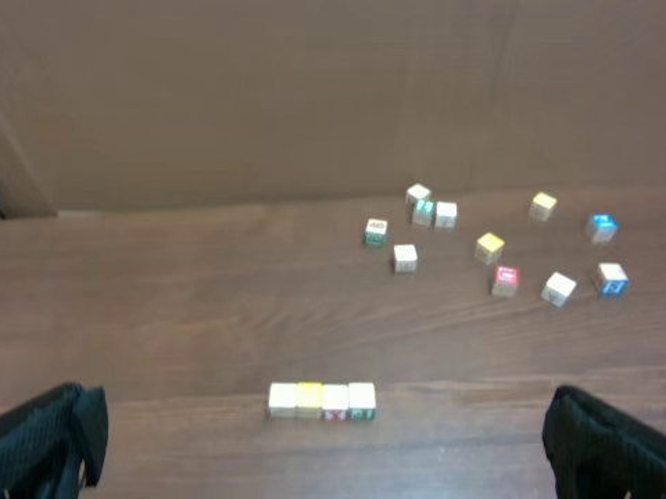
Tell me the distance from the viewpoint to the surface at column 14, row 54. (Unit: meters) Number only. 0.63
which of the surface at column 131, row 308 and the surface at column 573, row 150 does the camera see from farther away surface at column 573, row 150
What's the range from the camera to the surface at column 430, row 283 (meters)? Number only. 0.68
